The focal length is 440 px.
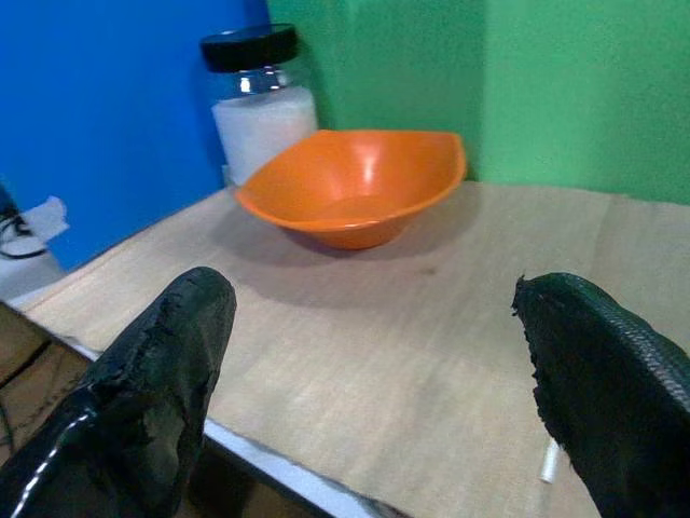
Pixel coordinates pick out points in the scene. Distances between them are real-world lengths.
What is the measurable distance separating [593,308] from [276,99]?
0.405m

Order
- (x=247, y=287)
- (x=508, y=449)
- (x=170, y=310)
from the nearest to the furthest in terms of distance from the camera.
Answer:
(x=170, y=310) < (x=508, y=449) < (x=247, y=287)

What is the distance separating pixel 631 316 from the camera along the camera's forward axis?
0.072 meters

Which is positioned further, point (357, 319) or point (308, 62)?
point (308, 62)

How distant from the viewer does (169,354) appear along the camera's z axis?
0.070 meters

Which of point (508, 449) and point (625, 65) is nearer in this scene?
point (508, 449)

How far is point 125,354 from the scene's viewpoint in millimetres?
66

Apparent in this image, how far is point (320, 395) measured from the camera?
25.5 centimetres

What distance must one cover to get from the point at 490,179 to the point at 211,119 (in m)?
0.306

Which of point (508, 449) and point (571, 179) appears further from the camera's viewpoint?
point (571, 179)

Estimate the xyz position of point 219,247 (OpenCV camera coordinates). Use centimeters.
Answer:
(-11.8, -0.6, 41.0)

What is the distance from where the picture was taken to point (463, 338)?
27.5 cm

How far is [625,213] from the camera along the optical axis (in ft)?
1.172

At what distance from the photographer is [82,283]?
39.1 cm

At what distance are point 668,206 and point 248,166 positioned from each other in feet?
1.268

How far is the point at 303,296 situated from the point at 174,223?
0.207m

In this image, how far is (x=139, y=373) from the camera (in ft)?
0.209

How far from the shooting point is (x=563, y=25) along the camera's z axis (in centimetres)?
33.2

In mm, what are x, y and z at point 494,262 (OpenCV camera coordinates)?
(113, 7, 331)

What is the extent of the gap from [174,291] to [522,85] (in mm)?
375

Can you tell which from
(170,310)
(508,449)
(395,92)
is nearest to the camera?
(170,310)

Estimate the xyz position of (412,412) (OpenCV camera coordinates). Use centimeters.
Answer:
(3.6, 8.6, 23.6)

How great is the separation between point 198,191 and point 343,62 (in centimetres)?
21.1
